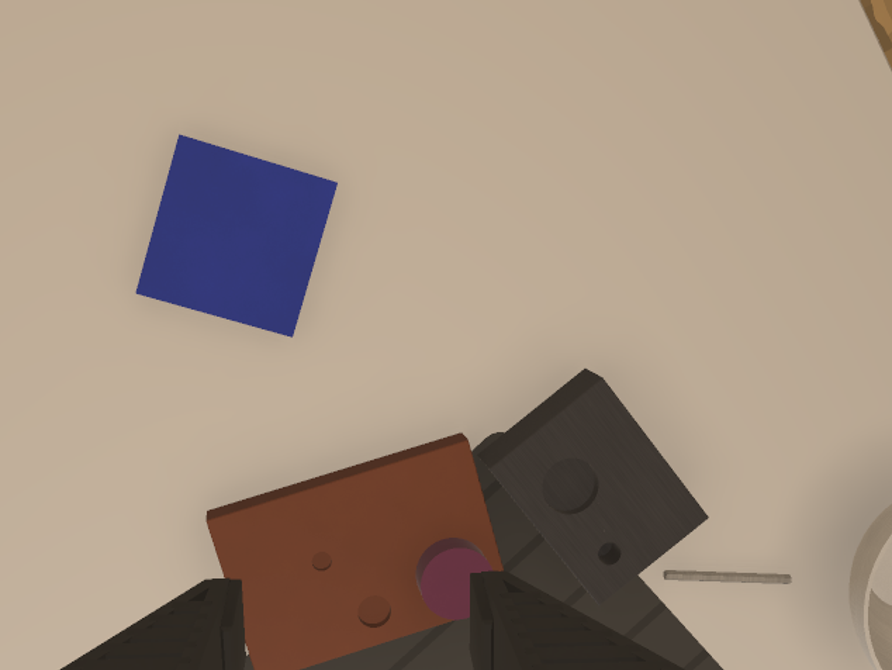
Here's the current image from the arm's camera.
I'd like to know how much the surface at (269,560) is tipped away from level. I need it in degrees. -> 0
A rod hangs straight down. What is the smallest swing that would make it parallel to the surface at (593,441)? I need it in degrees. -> 90
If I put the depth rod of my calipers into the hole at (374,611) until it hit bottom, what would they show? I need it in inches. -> 0.2
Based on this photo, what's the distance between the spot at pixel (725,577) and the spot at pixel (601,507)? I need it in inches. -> 3.7
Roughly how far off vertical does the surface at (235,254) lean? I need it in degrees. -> 90
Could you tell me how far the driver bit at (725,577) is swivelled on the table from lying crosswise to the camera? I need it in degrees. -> 5
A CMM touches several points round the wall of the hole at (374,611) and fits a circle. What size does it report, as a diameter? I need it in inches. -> 0.7
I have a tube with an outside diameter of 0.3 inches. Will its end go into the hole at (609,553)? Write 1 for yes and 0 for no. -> 1
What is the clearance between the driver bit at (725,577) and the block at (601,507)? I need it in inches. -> 0.9
